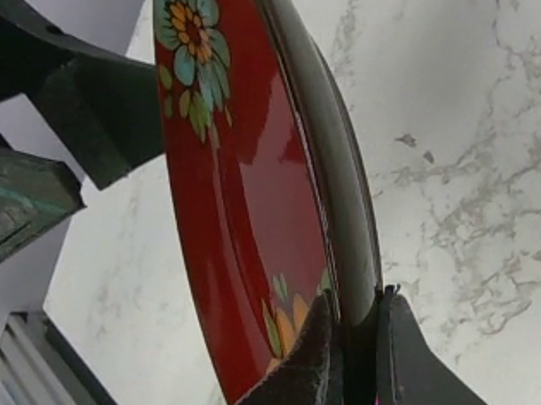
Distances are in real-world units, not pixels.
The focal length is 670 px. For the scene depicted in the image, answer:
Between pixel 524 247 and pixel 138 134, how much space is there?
201mm

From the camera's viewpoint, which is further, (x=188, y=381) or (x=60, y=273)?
(x=60, y=273)

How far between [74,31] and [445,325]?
1.582ft

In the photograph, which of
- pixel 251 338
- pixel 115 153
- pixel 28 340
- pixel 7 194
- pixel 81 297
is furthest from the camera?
pixel 28 340

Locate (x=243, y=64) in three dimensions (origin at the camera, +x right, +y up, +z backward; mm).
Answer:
(-7, 36, -181)

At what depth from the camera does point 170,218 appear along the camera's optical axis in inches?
22.49

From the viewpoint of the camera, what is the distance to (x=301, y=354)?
0.349 ft

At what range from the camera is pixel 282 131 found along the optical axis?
0.17 m

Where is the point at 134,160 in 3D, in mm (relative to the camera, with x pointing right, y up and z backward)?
(-54, 17, -282)

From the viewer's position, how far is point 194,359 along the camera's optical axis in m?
0.53

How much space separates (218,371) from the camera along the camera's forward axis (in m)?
0.23

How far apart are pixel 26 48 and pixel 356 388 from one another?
215mm

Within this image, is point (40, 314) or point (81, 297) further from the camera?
point (40, 314)

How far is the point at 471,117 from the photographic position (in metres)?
0.37

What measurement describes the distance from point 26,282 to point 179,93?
0.59 meters

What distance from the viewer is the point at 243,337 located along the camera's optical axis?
0.22 meters

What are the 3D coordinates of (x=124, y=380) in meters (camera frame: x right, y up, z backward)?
(-0.123, -0.152, -0.594)

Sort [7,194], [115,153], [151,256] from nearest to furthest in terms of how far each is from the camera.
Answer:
[7,194] < [115,153] < [151,256]

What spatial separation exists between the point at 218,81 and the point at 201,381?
1.191ft

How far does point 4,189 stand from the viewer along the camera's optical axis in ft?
0.61

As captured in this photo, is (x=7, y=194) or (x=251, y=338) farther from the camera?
(x=251, y=338)

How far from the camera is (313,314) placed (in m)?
0.13

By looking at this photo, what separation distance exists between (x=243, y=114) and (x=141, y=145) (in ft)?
0.32
